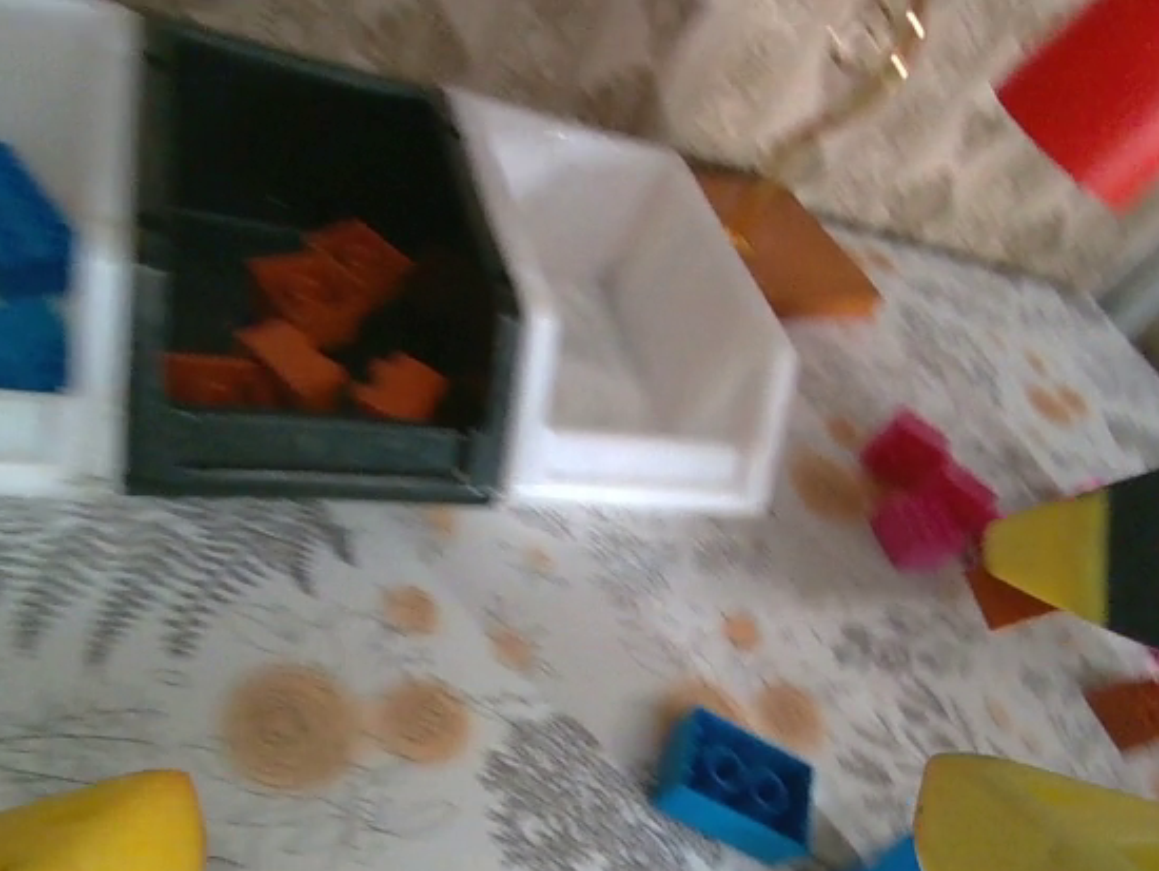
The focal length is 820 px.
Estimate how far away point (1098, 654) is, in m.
0.425
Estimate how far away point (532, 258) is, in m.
0.295
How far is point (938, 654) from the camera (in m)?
0.377
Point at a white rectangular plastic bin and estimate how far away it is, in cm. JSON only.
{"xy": [658, 363], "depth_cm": 39.5}
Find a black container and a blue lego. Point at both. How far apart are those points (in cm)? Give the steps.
Black container: pixel (270, 144), depth ≈ 33.7 cm
Blue lego: pixel (730, 785), depth ≈ 26.4 cm
Difference in the image plane ≈ 29.5 cm
Depth difference = 33.7 − 26.4 = 7.3 cm
Distance = √(difference in the image plane² + depth difference²) = √(29.5² + 7.3²) = 30.4 cm
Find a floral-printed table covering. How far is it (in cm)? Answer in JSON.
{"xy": [55, 644], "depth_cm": 23.0}
